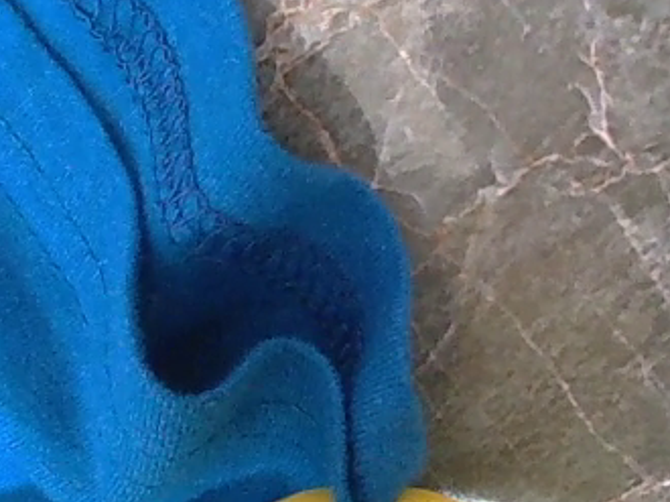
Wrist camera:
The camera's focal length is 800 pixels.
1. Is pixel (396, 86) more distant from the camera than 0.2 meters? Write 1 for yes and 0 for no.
0
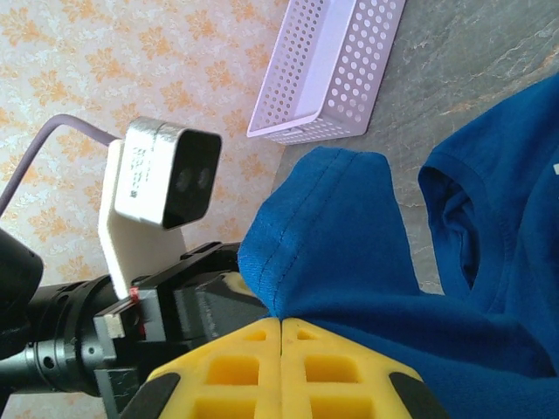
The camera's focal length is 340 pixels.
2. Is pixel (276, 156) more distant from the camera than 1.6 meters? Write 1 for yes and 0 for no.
0
